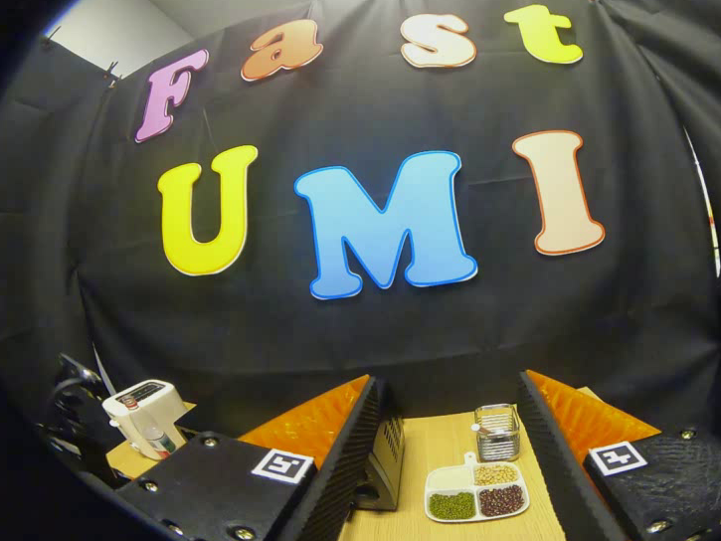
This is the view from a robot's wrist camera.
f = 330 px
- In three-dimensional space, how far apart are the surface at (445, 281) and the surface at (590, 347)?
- Roughly 399 millimeters.
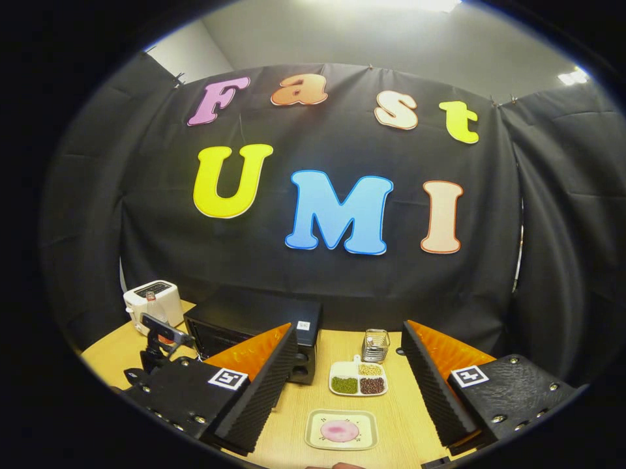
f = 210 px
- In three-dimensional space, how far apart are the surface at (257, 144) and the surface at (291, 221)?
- Roughly 361 millimeters.
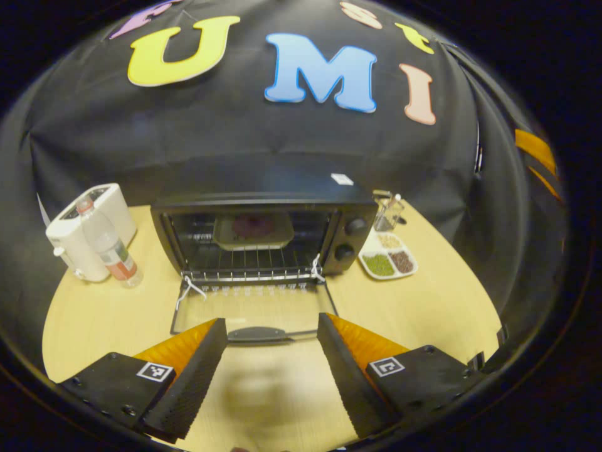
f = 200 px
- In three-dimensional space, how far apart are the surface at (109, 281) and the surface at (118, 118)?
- Roughly 521 millimeters.
